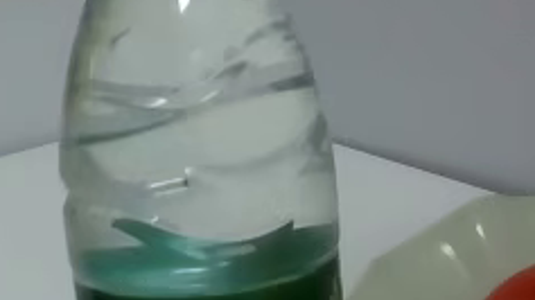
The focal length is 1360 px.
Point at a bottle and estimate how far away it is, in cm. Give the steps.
Location: (202, 215)
Opposite edges: (68, 239), (337, 213)
Span in the image = sqrt((337 - 68)^2 + (239 - 213)^2) = 270 px
Real span: about 6.1 cm
Distance from the camera = focal length * real span / span in the image = 1360 * 6.1 / 270 = 30.7 cm
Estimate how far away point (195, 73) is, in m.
0.289
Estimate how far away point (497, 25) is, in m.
0.675
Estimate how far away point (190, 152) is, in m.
0.292
